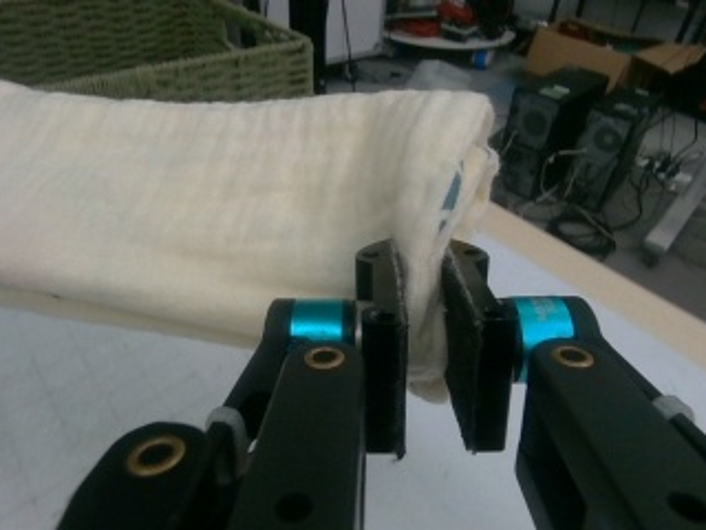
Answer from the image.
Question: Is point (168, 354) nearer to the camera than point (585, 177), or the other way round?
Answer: point (168, 354)

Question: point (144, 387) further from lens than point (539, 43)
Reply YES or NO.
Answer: NO

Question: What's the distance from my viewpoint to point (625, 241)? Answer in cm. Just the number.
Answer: 154

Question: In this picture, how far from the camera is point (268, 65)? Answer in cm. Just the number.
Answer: 41

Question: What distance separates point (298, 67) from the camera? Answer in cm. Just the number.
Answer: 43

